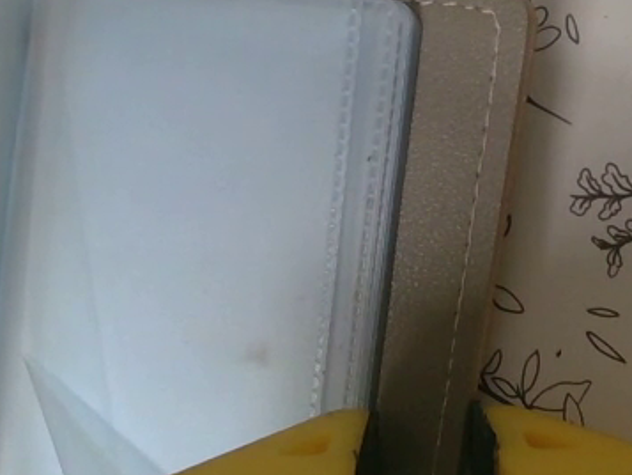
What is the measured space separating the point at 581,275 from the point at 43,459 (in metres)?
0.09

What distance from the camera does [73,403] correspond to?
11.8cm

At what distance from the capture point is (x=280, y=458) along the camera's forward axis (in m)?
0.08

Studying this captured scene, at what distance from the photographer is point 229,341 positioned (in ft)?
0.34

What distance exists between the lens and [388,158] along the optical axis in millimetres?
88

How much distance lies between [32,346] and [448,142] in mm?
77

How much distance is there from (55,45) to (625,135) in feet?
0.29

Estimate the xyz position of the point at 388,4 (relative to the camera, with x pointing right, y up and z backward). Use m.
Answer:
(0.009, 0.029, -0.085)

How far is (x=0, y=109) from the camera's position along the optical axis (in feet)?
0.39

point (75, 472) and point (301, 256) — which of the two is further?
point (75, 472)

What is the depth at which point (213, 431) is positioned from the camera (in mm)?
105

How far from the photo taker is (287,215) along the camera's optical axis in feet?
0.31

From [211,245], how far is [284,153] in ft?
0.06

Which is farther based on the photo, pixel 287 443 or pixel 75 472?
pixel 75 472

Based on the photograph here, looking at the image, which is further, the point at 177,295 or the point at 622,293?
the point at 177,295

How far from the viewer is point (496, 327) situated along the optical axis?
92 millimetres

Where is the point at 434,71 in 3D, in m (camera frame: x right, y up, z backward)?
(0.015, 0.021, -0.084)

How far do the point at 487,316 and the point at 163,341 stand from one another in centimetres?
4.8

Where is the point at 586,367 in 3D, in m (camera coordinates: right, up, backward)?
(0.035, -0.017, -0.087)

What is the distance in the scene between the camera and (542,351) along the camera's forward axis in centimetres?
9.0
